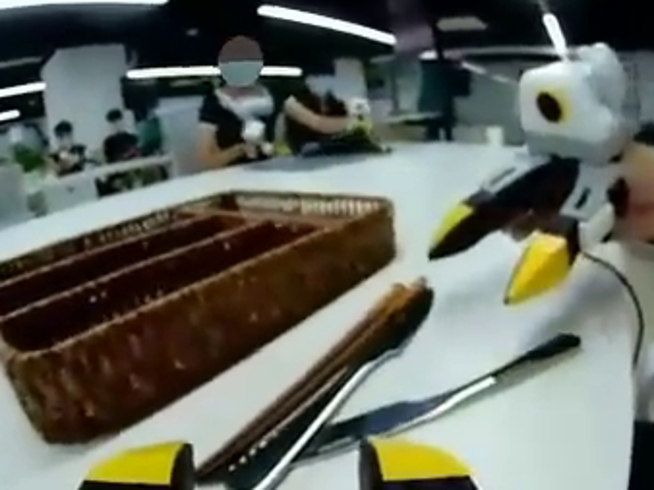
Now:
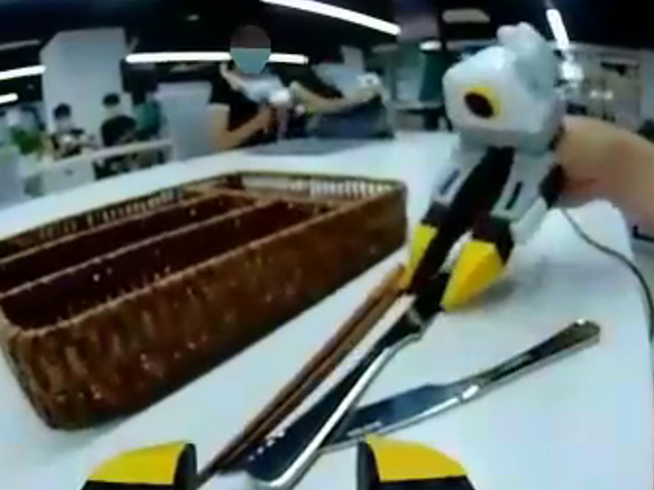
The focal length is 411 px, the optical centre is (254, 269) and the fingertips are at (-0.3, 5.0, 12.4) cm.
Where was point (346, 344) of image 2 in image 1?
[328, 361]
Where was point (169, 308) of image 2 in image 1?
[158, 330]
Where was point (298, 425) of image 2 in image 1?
[278, 438]
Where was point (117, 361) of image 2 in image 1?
[107, 380]
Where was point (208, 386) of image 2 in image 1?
[194, 402]
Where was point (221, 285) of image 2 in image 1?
[209, 307]
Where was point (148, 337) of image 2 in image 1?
[136, 359]
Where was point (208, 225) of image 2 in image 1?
[197, 248]
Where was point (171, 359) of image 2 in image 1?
[159, 378]
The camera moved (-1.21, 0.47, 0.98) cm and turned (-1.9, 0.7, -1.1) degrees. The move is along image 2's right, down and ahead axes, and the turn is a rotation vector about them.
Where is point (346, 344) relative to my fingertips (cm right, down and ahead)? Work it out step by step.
Same point in image 1: (328, 361)
Lens distortion: small
Without the rotation = (328, 361) rotated by (1.9, -0.7, 1.1) degrees = (321, 348)
Shift in x = 321 - 346 = -25 px
Pixels from centre = 321 - 254 = 67 px
Depth = (focal length * move right - pixels from centre * move ahead) / shift = (411 * (-1.21) - 67 * 0.98) / (-25) = (-497.31 - 65.66) / (-25) = -562.97 / (-25) = 22.5 cm
Right of the camera: about 5.2 cm
Down from the camera: about 4.2 cm
From the fingertips = (right, down, depth) - fingertips = (5.2, 4.2, 22.5) - (-0.3, 5.0, 12.4) = (5.5, -0.8, 10.1) cm
Would closing now pinch that exact spot? no
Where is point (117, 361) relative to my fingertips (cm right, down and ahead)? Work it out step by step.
Same point in image 1: (107, 380)
Lens distortion: too large to triangulate
Depth by eye: about 18.2 cm
Right of the camera: about -6.5 cm
Down from the camera: about 4.3 cm
From the fingertips = (right, down, depth) - fingertips = (-6.5, 4.3, 18.2) - (-0.3, 5.0, 12.4) = (-6.2, -0.7, 5.8) cm
Would closing now pinch that exact spot? no
